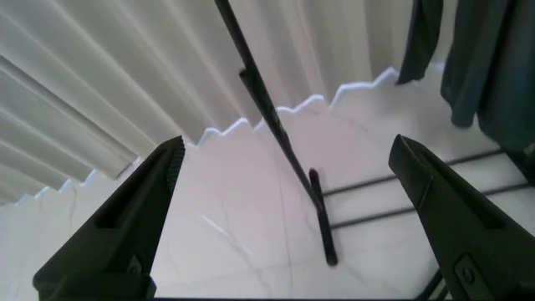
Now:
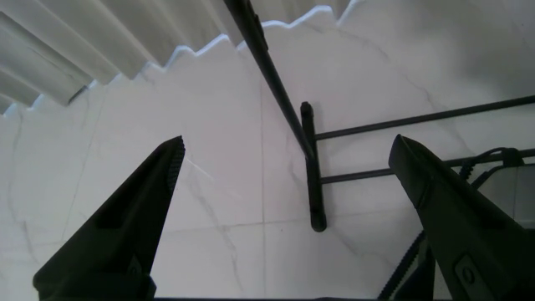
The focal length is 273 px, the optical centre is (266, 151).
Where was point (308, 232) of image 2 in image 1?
[324, 268]
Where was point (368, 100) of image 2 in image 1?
[358, 164]
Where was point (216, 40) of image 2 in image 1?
[237, 122]
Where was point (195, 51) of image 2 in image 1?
[221, 131]
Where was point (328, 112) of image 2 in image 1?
[330, 174]
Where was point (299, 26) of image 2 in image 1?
[301, 110]
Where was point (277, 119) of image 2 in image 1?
[292, 181]
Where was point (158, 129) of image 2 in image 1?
[195, 194]
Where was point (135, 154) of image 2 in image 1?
[177, 216]
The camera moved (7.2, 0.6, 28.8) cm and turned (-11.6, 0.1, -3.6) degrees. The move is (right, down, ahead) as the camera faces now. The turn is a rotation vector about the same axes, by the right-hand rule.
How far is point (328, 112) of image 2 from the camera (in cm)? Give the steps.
Same point in image 1: (330, 174)
Lens distortion: small
With the camera's turn undone = (330, 174) rotated by (11.6, -0.1, 3.6) degrees = (330, 123)
Shift in y = 123 - 112 = 11 px
Pixels from centre = 123 - 151 = -28 px
Depth = (focal length × move down - pixels from centre × move ahead) / shift = (273 × 0.6 - (-28) × 28.8) / 11 = (163.8 - (-806.4)) / 11 = 970.2 / 11 = 88.2 cm
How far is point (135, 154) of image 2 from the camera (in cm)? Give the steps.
Same point in image 1: (177, 216)
Lens distortion: small
With the camera's turn undone = (177, 216) rotated by (11.6, -0.1, 3.6) degrees = (177, 154)
Shift in x = 177 - 135 = 42 px
Pixels from centre = 177 - 266 = -89 px
Depth = (focal length × move right - pixels from centre × move ahead) / shift = (273 × 7.2 - (-89) × 28.8) / 42 = (1965.6 - (-2563.2)) / 42 = 4528.8 / 42 = 107.8 cm
